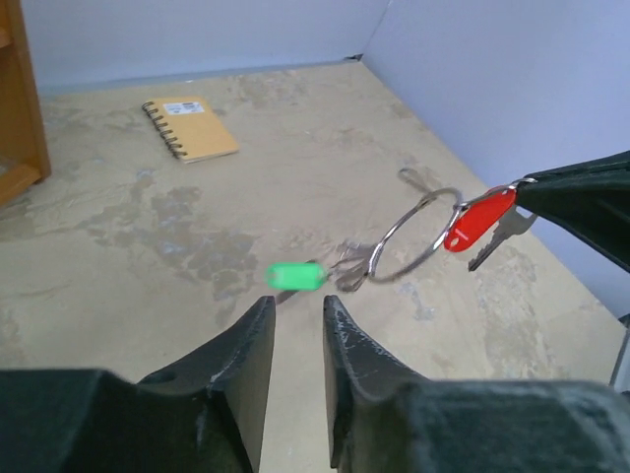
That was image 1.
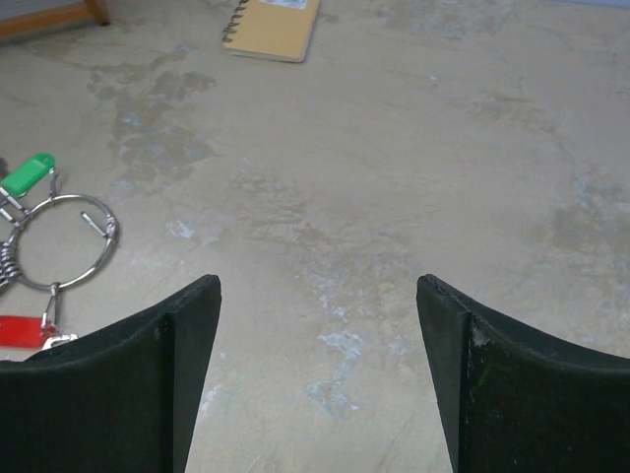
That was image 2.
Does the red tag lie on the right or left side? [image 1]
right

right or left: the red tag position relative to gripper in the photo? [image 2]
left

